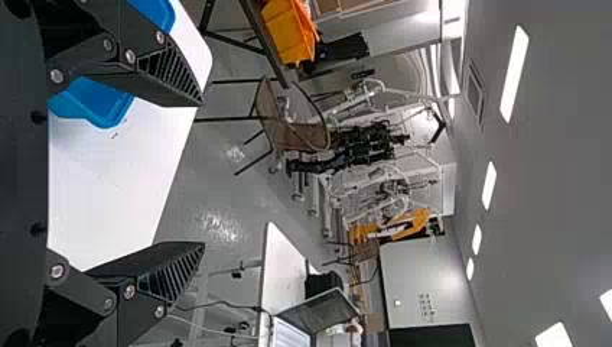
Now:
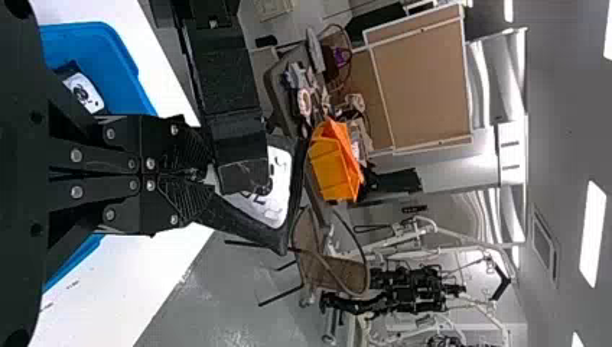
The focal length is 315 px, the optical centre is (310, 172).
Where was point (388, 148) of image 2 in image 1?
[335, 10]
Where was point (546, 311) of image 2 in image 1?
[471, 149]
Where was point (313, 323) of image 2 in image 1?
[283, 185]
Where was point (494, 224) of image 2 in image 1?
[434, 80]
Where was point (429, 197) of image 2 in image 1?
[376, 60]
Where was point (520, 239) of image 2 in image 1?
[456, 91]
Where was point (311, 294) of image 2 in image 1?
[277, 161]
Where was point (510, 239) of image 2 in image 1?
[447, 92]
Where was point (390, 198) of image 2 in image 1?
[339, 66]
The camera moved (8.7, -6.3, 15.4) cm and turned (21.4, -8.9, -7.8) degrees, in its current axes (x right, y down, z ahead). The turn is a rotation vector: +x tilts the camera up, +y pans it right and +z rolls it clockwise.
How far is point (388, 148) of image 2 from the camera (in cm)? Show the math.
Match in image 1: (335, 10)
Lens distortion: small
Corrected for the turn = (335, 10) rotated by (-21.4, 8.9, 7.8) degrees = (393, 145)
Disparity in x = 393 - 388 = 5 px, too small to triangulate
Depth by eye ≈ 389.7 cm
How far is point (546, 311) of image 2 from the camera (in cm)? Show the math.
Match in image 1: (471, 149)
Lens distortion: small
Corrected for the turn = (471, 149) rotated by (-21.4, 8.9, 7.8) degrees = (545, 304)
Disparity in y = 304 - 311 = -7 px, too small to triangulate
Depth by eye ≈ 471.6 cm
